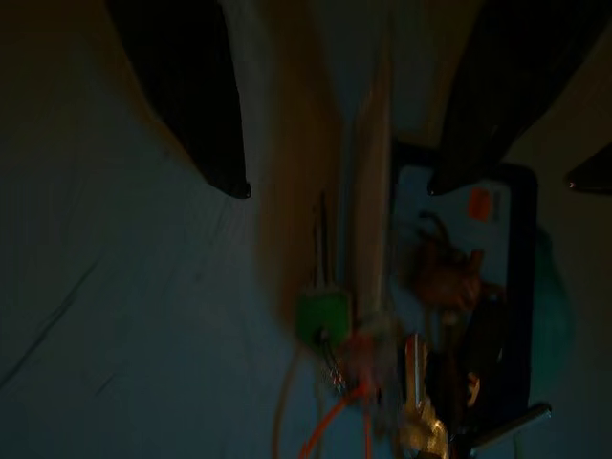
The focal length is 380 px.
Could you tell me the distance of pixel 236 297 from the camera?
0.119 m

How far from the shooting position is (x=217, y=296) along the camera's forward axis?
118 mm

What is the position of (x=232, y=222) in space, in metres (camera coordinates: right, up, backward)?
(-0.024, 0.004, -0.122)

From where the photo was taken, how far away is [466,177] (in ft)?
0.302

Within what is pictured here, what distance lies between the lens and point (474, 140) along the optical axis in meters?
0.083

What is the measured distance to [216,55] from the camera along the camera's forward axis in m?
0.077

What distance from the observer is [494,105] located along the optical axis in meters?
0.074

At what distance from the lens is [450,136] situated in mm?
91

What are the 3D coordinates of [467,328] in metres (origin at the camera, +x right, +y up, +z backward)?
(0.051, -0.030, -0.121)

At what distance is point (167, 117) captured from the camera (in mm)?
74

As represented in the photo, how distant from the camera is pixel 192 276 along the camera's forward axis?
0.117 metres

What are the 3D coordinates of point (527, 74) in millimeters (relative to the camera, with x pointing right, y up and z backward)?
(38, 28, -64)
